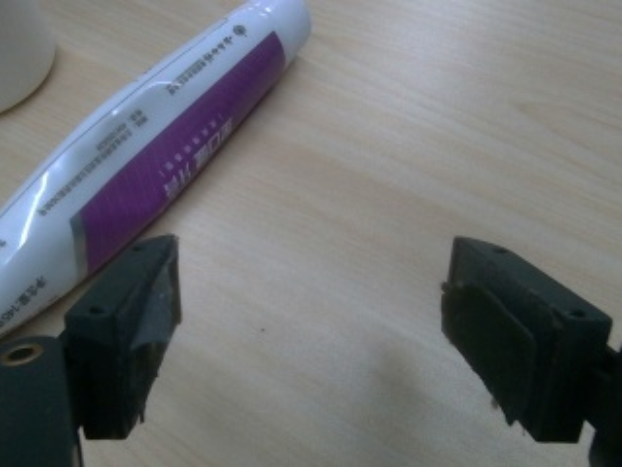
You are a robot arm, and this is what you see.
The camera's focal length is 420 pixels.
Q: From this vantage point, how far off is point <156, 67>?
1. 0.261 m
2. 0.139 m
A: 2
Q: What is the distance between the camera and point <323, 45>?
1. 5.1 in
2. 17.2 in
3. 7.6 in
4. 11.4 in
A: 3
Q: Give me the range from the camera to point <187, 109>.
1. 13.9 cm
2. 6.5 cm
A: 1
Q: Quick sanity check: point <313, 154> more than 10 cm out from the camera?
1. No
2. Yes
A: 2
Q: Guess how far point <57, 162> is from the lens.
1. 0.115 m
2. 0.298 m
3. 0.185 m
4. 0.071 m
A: 1
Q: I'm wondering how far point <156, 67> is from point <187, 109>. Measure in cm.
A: 1.8 cm
